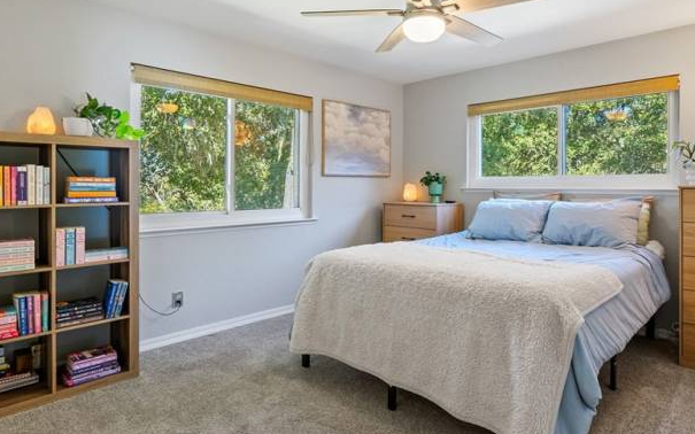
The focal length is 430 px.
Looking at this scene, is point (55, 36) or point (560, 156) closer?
point (55, 36)

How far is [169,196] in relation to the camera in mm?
3289

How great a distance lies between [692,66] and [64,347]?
4.44 m

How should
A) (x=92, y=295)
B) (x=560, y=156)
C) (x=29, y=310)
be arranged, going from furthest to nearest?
(x=560, y=156) > (x=92, y=295) > (x=29, y=310)

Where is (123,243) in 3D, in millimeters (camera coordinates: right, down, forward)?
(-1304, 154, 2717)

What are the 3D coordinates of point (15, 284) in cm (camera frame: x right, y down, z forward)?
(-182, 36, 262)

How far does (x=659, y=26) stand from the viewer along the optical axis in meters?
2.81

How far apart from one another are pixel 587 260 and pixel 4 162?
3.22m

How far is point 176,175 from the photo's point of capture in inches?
130

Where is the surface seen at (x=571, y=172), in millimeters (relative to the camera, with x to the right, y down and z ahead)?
(1934, -382, 3550)

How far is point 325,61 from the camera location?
156 inches

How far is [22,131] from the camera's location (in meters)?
2.63

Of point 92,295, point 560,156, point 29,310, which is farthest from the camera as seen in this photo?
point 560,156

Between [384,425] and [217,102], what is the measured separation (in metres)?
2.63

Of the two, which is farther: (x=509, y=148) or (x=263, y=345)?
(x=509, y=148)

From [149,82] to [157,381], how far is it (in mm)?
1913

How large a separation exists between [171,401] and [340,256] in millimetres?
1123

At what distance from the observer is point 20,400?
2.36 metres

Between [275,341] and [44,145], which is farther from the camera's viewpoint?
[275,341]

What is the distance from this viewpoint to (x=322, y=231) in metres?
4.11

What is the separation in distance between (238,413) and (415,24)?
212 cm

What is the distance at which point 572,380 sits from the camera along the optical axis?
154 cm

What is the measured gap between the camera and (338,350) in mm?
2386
